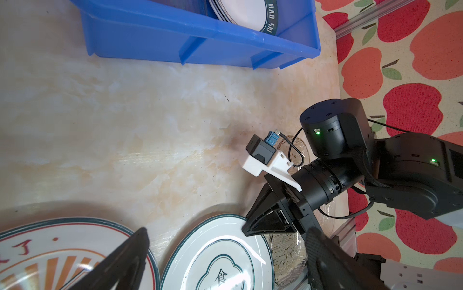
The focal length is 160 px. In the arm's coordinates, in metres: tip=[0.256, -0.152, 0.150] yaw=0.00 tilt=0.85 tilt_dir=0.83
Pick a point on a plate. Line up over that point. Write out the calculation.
Plate: pixel (219, 259)
Going straight down, the gripper lands at: (158, 197)
Error right in the picture ≈ 0.094 m
Error up in the picture ≈ -0.097 m
Picture right, in the arm's axes = (cos(yaw), sin(yaw)) = (cos(0.00), sin(0.00)) = (1.000, 0.000)
Picture up, in the arm's axes = (-sin(yaw), cos(yaw)) = (0.000, 1.000)
Move = error right * picture right + error up * picture up = 0.094 * (1.000, 0.000) + (-0.097) * (0.000, 1.000) = (0.094, -0.097) m
Goal = tip + move = (0.256, -0.152) + (0.094, -0.097) = (0.350, -0.249) m
Distance to move = sqrt(0.094^2 + (-0.097)^2) = 0.135 m
Lined up already (within 0.02 m)? 0.135 >= 0.02, so no
